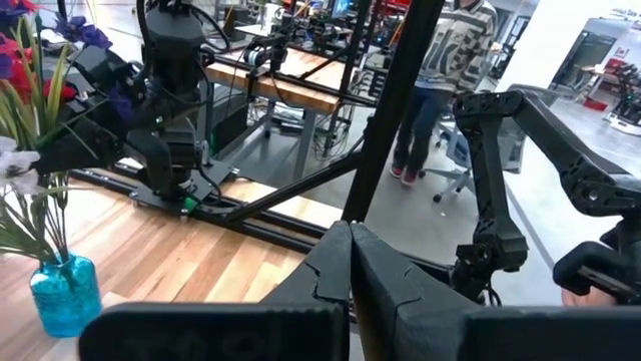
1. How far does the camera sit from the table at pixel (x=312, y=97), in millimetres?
about 1511 millimeters
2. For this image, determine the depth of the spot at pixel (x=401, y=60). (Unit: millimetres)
about 425 millimeters
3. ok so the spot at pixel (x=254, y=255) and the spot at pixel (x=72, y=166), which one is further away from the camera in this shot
the spot at pixel (x=254, y=255)
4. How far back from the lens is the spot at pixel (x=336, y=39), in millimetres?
about 2356 millimeters
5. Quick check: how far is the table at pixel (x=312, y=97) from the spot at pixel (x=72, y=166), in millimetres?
about 1257 millimeters
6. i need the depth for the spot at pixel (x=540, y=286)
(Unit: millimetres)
about 2229 millimeters
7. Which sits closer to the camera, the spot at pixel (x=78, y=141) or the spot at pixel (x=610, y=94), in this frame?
the spot at pixel (x=78, y=141)
